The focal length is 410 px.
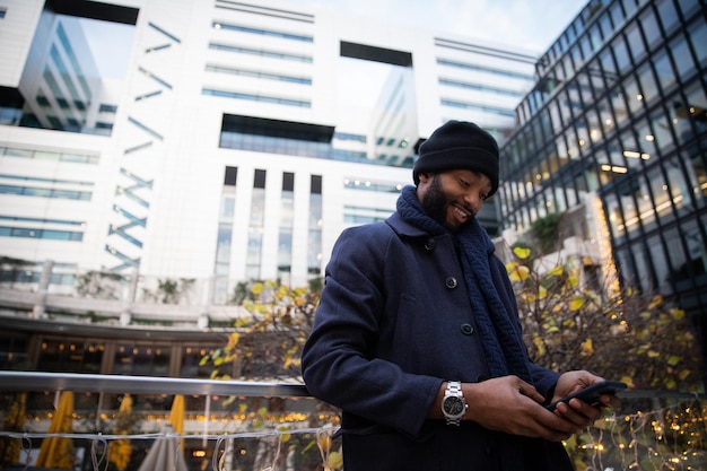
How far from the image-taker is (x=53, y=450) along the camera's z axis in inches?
269

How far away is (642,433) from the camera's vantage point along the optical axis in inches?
90.9

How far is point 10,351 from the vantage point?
20.1 metres

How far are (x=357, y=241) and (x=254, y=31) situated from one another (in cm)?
4752

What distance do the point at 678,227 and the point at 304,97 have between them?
33.5 meters

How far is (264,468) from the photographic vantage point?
66.2 inches

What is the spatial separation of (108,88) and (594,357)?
5119 centimetres

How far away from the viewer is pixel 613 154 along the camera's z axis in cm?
2025

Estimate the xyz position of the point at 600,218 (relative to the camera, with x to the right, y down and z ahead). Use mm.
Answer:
(12273, -843, 20281)

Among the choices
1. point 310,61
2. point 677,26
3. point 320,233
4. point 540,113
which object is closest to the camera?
point 677,26

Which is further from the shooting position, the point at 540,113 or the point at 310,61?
the point at 310,61

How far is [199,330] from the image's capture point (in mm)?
23750

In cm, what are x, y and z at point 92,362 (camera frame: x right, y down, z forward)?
(-1422, 688, 2217)

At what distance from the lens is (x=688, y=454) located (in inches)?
87.6

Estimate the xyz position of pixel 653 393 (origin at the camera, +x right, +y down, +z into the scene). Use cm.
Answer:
(166, 88, 226)

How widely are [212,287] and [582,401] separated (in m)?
26.3

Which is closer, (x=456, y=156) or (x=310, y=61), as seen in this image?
(x=456, y=156)

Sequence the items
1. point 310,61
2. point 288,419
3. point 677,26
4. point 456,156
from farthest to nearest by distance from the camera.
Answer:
point 310,61, point 677,26, point 288,419, point 456,156

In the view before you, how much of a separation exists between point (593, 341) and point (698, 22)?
57.6ft

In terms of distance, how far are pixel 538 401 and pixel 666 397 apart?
1.94 m

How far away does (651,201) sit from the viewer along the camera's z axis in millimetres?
18016

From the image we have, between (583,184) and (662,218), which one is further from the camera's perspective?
(583,184)

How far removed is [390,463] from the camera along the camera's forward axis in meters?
1.04
